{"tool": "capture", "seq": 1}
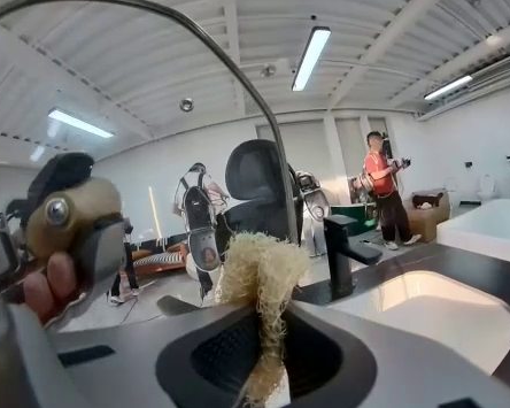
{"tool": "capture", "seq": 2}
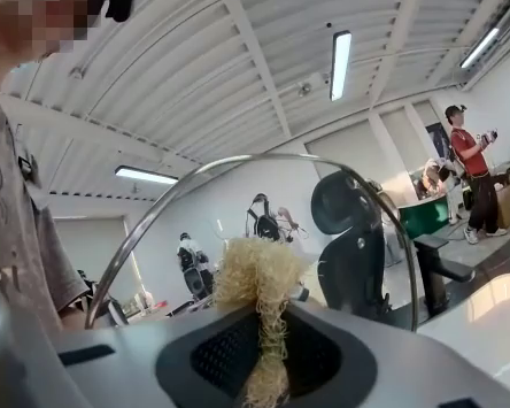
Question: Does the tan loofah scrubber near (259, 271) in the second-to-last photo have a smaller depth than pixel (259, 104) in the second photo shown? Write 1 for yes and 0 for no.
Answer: 1

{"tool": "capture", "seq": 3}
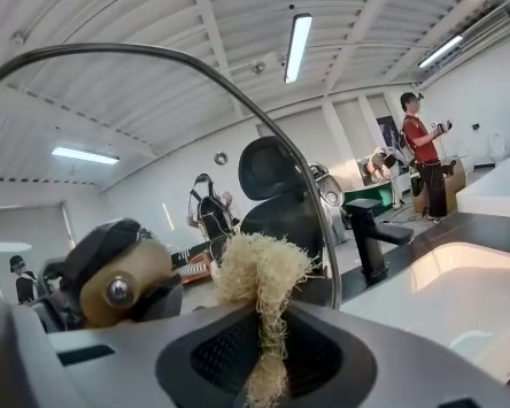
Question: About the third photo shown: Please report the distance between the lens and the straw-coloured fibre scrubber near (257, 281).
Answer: 0.3 feet

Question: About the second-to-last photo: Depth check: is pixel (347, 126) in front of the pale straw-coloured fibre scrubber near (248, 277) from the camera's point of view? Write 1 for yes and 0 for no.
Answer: 0

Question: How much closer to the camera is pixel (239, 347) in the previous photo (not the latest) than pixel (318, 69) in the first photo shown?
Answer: 7.1 feet

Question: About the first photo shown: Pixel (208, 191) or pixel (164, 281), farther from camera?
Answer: pixel (164, 281)

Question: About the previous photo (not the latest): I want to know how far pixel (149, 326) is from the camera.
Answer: 0.2 feet

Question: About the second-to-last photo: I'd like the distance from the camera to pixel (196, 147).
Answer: 9.8 feet

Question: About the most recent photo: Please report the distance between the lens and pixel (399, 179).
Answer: 8.4 feet

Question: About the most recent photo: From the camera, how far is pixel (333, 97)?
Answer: 10.6 feet

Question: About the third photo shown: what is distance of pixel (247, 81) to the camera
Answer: 8.2 feet

